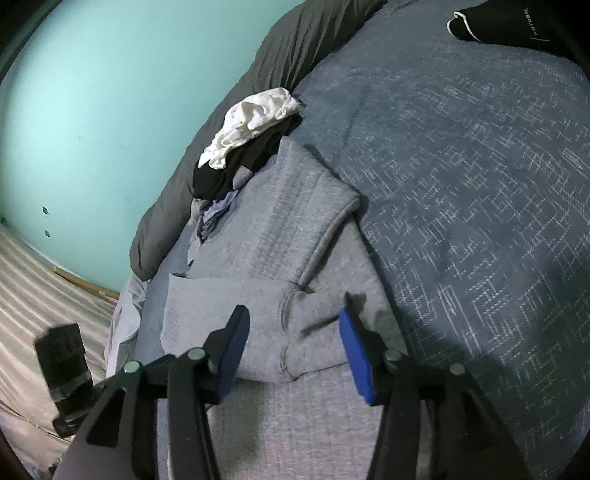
the sweater at pixel (x=280, y=229) vs the bed at pixel (x=461, y=166), which is further away sweater
Depth of the spot at (x=264, y=133) from the viewer (centimeters)? 50.4
Tell which is farther away: the spot at (x=222, y=336) or the spot at (x=210, y=150). spot at (x=210, y=150)
Camera-to-spot at (x=434, y=342) range (centimeters)? 10.5
How far is the bed at pixel (x=461, y=166) from the sweater at pixel (x=280, y=229) (centimeters)? 19.8
The spot at (x=175, y=160) from the spot at (x=210, y=150), distance (centimeters)? 66.0
Depth comparison between the spot at (x=175, y=160) and the spot at (x=397, y=125): which is farther? spot at (x=175, y=160)
